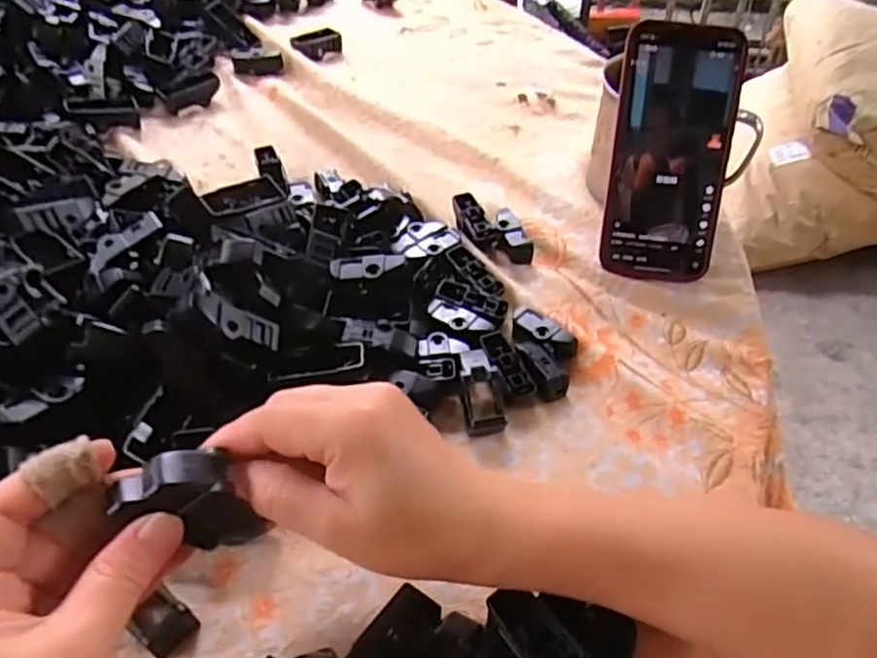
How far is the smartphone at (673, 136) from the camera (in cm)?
43.2
